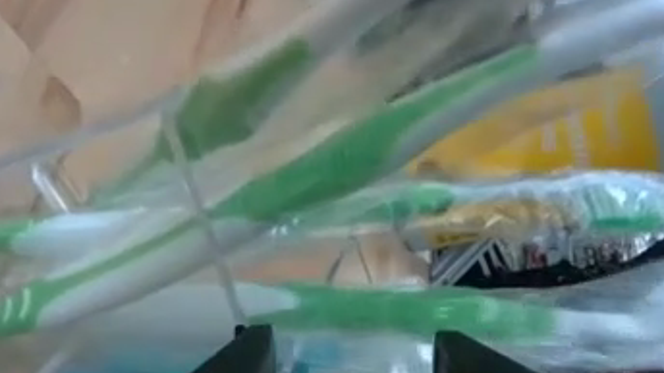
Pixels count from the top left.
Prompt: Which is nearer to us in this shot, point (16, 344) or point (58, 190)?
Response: point (16, 344)

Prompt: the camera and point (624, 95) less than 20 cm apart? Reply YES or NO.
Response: NO

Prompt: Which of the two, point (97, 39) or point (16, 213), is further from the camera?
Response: point (97, 39)

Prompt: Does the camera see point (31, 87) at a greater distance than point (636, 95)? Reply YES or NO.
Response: NO

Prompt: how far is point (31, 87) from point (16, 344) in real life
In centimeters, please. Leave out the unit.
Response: 7.5

